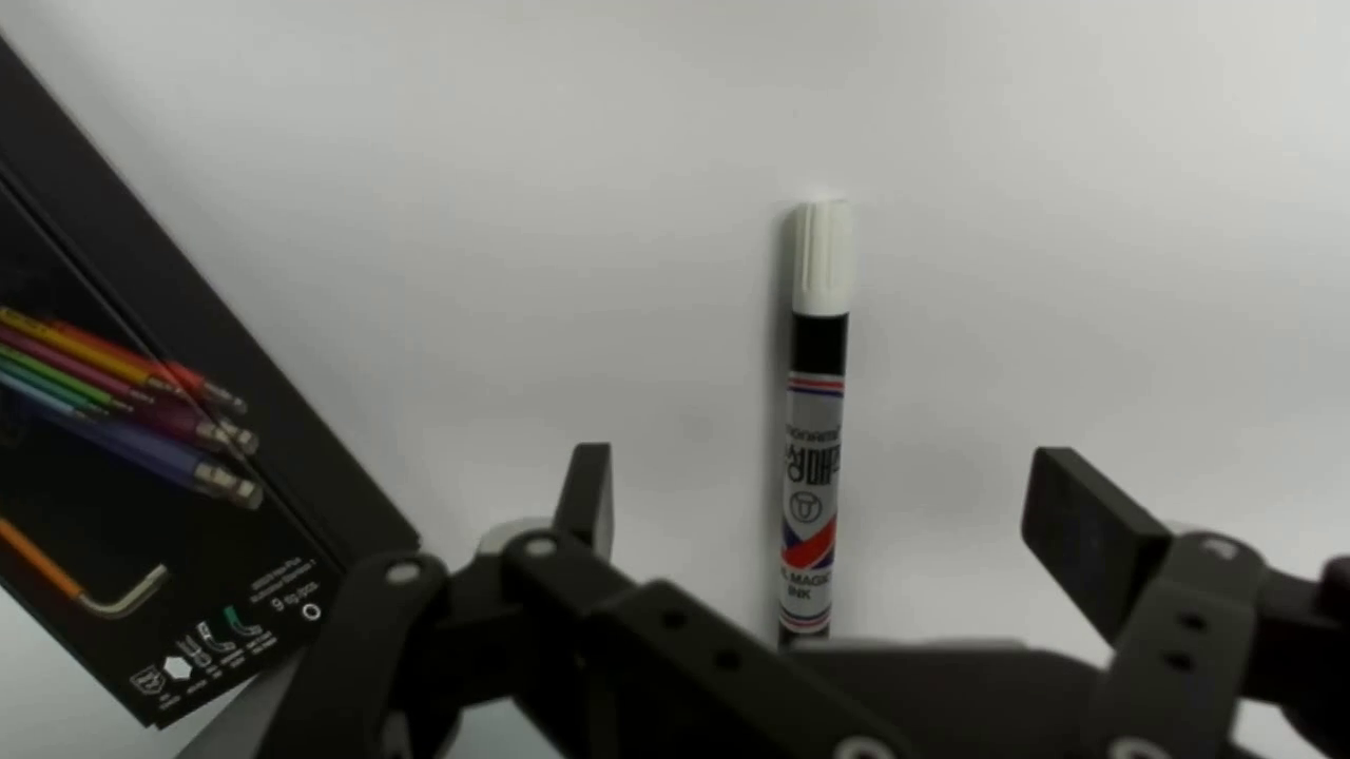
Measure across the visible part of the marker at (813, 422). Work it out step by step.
Actual span ≈ 1.4 cm
Endpoints: (787, 421), (840, 424)
Span in pixels = √((840 - 787)² + (424 - 421)²) = 53 px
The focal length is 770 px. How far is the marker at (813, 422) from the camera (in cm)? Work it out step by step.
Depth = focal length · actual span / span in pixels = 770 · 1.4 / 53 = 20.3 cm
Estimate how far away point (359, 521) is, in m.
0.224
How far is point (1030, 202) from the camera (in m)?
0.199
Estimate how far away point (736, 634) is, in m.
0.090
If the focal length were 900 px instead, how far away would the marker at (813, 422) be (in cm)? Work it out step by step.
Depth = focal length · actual span / span in pixels = 900 · 1.4 / 53 = 23.8 cm
